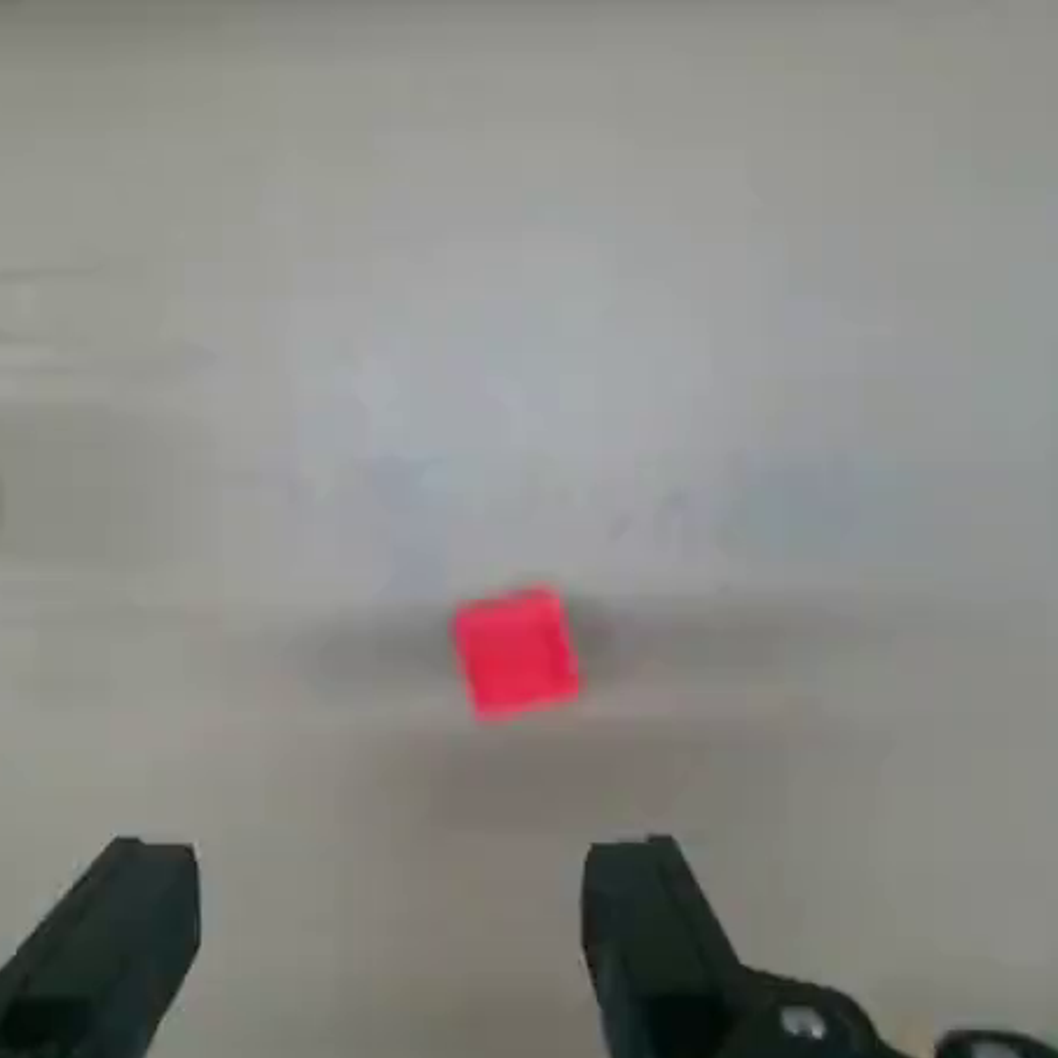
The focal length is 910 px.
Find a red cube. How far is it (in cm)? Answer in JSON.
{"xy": [518, 654], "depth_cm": 41.7}
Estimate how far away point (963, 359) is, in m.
0.48
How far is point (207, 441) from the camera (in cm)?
51.9
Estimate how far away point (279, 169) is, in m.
0.50
